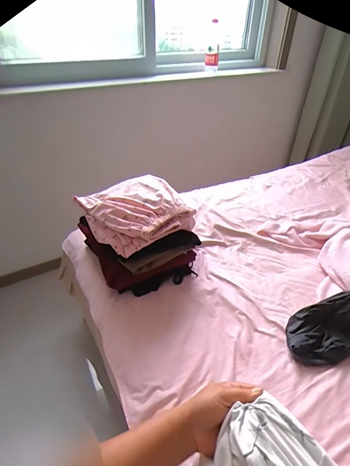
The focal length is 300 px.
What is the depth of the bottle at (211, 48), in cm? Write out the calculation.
Endpoints: (217, 18), (209, 71)
Real size ≈ 25.4 cm
Apparent size = √((217 - 209)² + (71 - 18)²) = 54 px
Depth = focal length · real size / apparent size = 300 · 25.4 / 54 = 141.1 cm
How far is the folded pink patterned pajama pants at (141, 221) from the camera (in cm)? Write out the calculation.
Endpoints: (91, 231), (178, 193)
Real size ≈ 25.7 cm
Apparent size = √((178 - 91)² + (231 - 193)²) = 95 px
Depth = focal length · real size / apparent size = 300 · 25.7 / 95 = 81.2 cm
